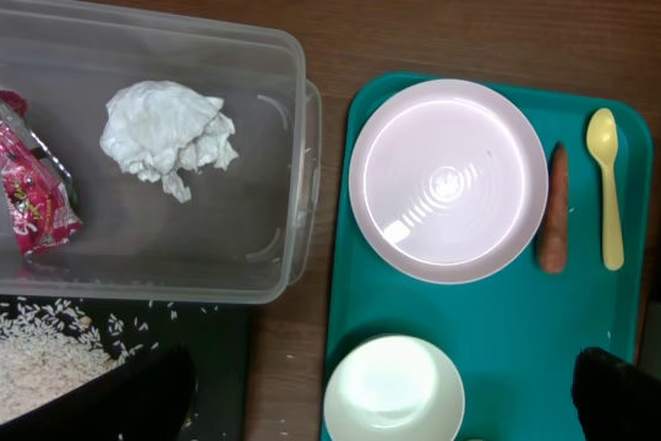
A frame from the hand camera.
Please report the distance between the lens and the spoon. Answer in a sentence.
The spoon has a depth from the camera of 39.1 centimeters.
Should the jaws be shifted right to match up with the napkin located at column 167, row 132? (yes/no)
no
fingertips—the wrapper distance? Tell me briefly.
Measured from the fingertips, the wrapper is 34.1 centimeters away.
The spoon — left of the gripper or not? (yes/no)
no
How far to go forward till I'm level with the napkin? Answer in a sentence.
Along where the gripper points, the separation between its tips and the napkin is 23.8 centimeters.
In this picture, the carrot is left of the gripper or right? Answer in a sentence.
Relative to the end effector, the carrot falls on the right.
Need the left-right offset of the plate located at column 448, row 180 wrt the fingertips. Answer in a sentence.
Centering the tool tip on the plate calls for a sideways translation of 6.0 centimeters right.
State the lateral offset of the teal tray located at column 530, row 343 with respect to the gripper tips. Answer in a sentence.
The left/right gap between the gripper fingers and the teal tray measures 14.5 centimeters right.
